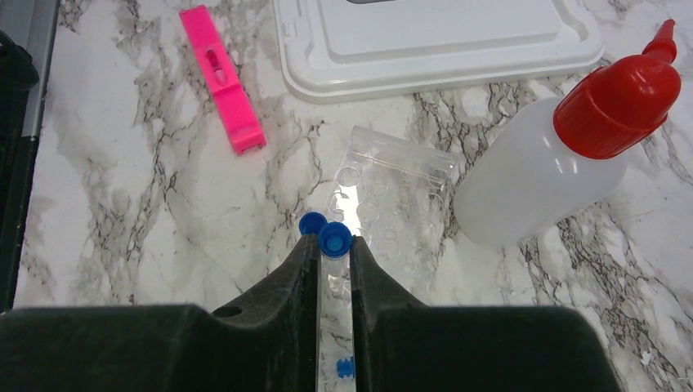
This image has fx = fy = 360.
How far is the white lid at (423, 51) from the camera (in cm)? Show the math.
True size ≈ 28.5 cm
Endpoints: (280, 51), (602, 51)
Apparent size = 602 − 280 = 322 px
Distance from the camera = focal length × true size ÷ apparent size = 360 × 28.5 ÷ 322 = 31.9 cm
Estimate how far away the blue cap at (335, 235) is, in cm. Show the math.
True size ≈ 1.3 cm
Endpoints: (335, 222), (335, 257)
Apparent size = 257 − 222 = 35 px
Distance from the camera = focal length × true size ÷ apparent size = 360 × 1.3 ÷ 35 = 13.4 cm
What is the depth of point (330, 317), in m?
0.230
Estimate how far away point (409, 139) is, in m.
0.283
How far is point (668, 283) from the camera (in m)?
0.247
